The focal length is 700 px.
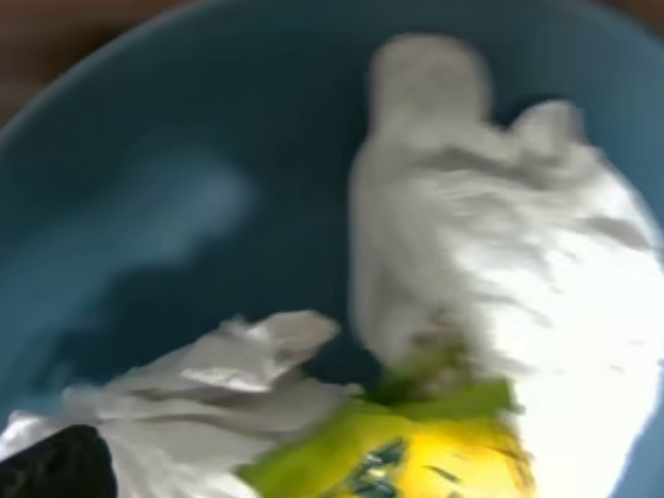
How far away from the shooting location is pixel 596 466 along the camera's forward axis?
162mm

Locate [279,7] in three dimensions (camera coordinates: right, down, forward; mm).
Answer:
(-10, -49, 143)

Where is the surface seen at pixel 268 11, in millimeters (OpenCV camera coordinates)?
(-12, -48, 143)

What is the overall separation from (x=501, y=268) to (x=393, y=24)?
6.0cm

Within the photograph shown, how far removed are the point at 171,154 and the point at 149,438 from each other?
0.059 m

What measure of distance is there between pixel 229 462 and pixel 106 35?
11.2 centimetres

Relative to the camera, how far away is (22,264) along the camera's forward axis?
14.5 centimetres

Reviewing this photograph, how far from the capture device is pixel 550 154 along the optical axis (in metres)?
0.164

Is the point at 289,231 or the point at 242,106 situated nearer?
the point at 242,106

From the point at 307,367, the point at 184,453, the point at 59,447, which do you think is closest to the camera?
the point at 59,447

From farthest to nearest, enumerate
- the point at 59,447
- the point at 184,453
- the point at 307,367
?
the point at 307,367 → the point at 184,453 → the point at 59,447

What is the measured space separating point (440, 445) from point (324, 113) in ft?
0.272

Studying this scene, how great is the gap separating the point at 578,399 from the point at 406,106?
81 millimetres

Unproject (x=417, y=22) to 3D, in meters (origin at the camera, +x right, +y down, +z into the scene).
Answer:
(0.019, -0.050, 0.151)

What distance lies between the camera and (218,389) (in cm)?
15.0

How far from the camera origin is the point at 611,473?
162mm

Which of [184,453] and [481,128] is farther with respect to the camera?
[481,128]

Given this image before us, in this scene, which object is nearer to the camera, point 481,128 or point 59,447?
point 59,447

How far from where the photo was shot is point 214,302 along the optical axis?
0.577 ft

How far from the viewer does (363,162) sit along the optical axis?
0.172m

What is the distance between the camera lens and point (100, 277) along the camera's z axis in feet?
0.523

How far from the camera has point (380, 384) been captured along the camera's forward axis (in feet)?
0.553

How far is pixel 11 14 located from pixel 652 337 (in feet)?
0.584
